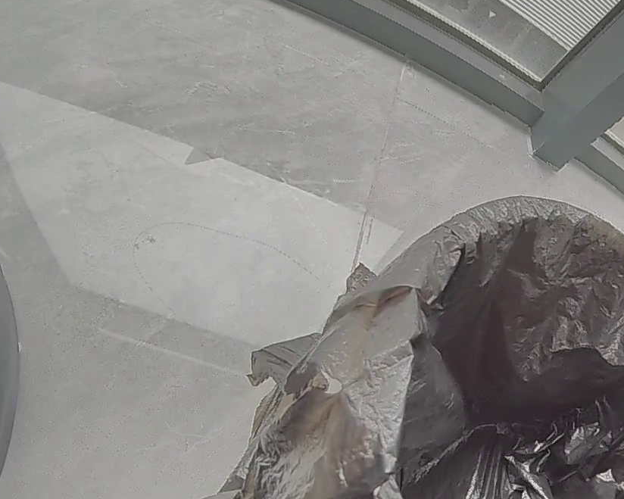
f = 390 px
[request] How much farther from the camera is the surface at x=134, y=310 than the surface at x=456, y=491?
1: 14.2cm
2: 9.9cm
[reply] 2: 9.9cm
[request] How far is the surface at x=535, y=464 to the surface at x=189, y=95?
1: 23.4cm
2: 104.3cm
3: 49.3cm
4: 220.4cm
[reply] 3: 49.3cm
[request] Depth-wise, which is further back, the surface at x=189, y=95 or the surface at x=525, y=70?
1: the surface at x=189, y=95
2: the surface at x=525, y=70
[reply] 2: the surface at x=525, y=70
[request] The surface at x=134, y=310 and the surface at x=525, y=70: distance?
1: 38.4cm
2: 74.3cm
[reply] 2: 74.3cm
[request] Given the surface at x=535, y=464 and the surface at x=517, y=282, return the one farther from the camera.
1: the surface at x=535, y=464
2: the surface at x=517, y=282
[reply] 1: the surface at x=535, y=464
[request] Quick check: how far is the surface at x=517, y=282 from the surface at x=176, y=129?
1: 58.1cm
2: 37.9cm
3: 16.2cm
4: 24.8cm
[reply] 2: 37.9cm
[request] the camera and the surface at x=176, y=129 more than 19cm apart?
1: No
2: Yes
[reply] 2: Yes
